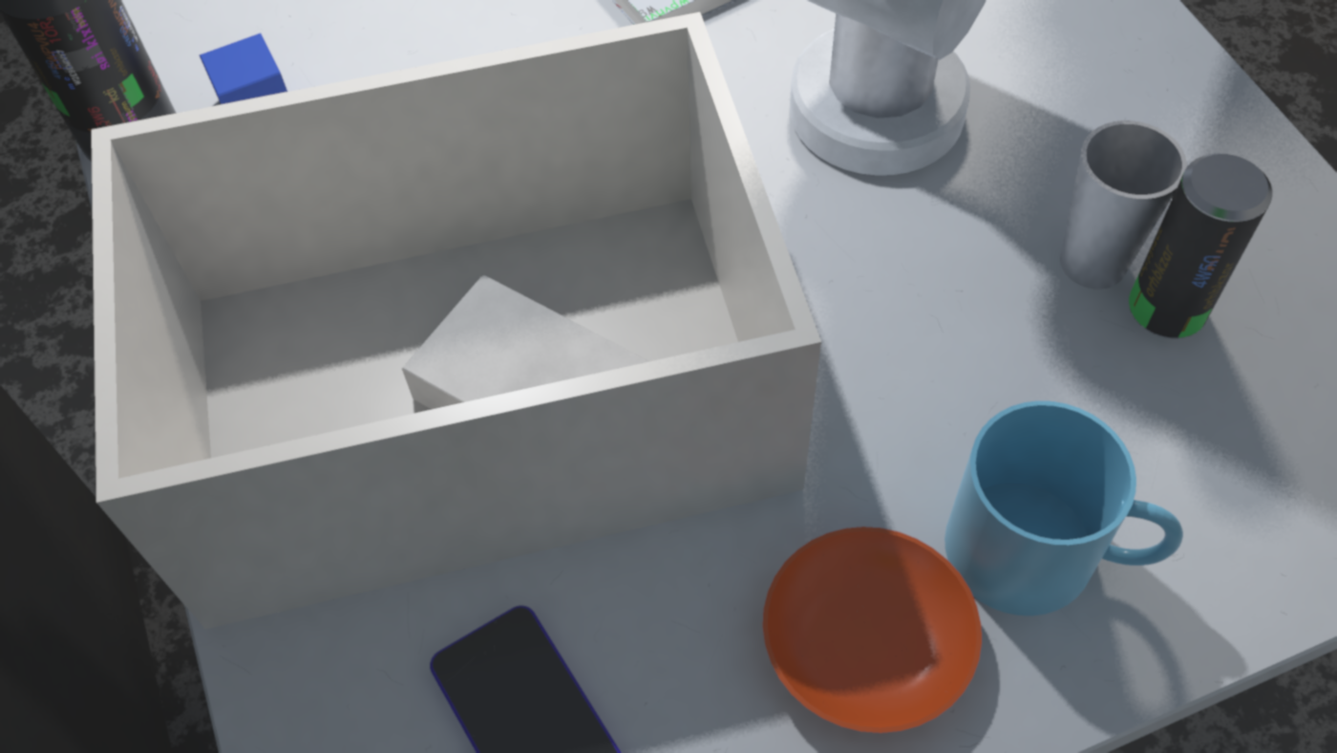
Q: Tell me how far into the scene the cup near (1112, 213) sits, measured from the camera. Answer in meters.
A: That's 0.856 meters.
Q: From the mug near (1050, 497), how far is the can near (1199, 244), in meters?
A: Best guess: 0.180 meters.
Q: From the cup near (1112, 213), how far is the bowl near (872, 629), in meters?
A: About 0.307 meters.
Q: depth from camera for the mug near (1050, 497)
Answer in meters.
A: About 0.844 meters.
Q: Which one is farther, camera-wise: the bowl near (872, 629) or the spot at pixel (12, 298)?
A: My answer is the spot at pixel (12, 298).
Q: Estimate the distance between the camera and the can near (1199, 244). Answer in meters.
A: It's 0.823 meters away.
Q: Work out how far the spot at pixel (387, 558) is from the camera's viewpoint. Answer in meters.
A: The spot at pixel (387, 558) sits about 0.798 meters away.
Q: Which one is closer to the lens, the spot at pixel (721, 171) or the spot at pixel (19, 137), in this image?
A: I'd say the spot at pixel (721, 171).
